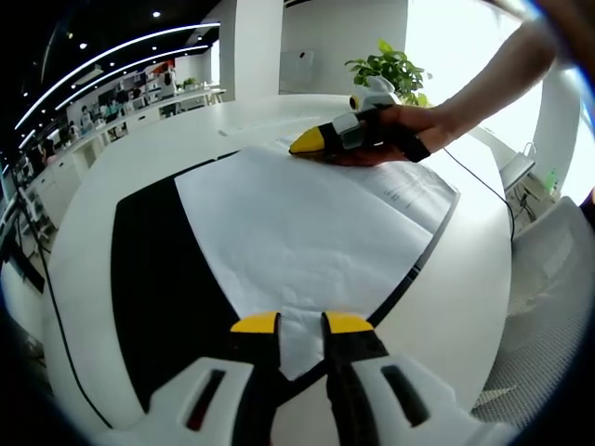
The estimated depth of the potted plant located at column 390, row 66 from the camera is 56.4 cm.
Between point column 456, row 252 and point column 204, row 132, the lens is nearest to point column 456, row 252.
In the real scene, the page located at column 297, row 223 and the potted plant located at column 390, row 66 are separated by 86.0 cm, point to point.
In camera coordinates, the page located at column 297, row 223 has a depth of 18.4 cm.
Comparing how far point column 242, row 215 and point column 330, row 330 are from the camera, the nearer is point column 330, row 330.
